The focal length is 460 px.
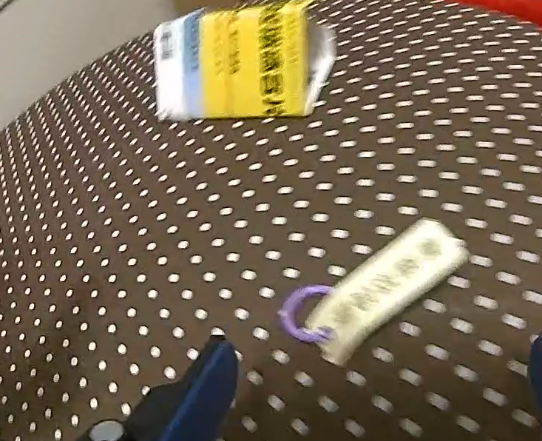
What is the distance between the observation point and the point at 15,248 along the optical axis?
0.240 meters

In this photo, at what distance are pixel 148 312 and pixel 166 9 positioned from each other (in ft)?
2.769

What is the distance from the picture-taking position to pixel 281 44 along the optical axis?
21.0cm

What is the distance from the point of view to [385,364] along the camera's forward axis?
0.135 m

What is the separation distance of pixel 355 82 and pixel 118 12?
27.86 inches

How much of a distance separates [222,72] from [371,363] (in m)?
0.163

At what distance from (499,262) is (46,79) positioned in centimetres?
74.8

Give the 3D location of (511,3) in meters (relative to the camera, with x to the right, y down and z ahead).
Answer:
(0.524, -0.509, 0.856)

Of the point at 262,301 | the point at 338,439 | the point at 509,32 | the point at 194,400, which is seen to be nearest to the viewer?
the point at 194,400

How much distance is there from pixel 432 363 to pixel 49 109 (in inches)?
13.31

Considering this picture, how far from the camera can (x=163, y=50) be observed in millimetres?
242

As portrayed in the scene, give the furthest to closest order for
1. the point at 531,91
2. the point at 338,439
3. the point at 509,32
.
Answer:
the point at 509,32
the point at 531,91
the point at 338,439

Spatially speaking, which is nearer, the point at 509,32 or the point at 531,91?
the point at 531,91

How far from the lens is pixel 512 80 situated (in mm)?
194

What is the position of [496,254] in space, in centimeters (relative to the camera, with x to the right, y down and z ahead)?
(7.7, 1.2, 14.4)

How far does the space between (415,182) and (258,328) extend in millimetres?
84

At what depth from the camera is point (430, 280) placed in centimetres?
14.4

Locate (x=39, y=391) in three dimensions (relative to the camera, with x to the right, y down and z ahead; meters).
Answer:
(-0.108, 0.073, 0.175)

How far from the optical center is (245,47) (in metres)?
0.219

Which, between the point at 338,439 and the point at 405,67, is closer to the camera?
the point at 338,439

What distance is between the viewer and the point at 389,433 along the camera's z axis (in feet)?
0.400

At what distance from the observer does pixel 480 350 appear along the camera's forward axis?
0.127 m

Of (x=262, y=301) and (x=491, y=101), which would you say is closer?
(x=262, y=301)
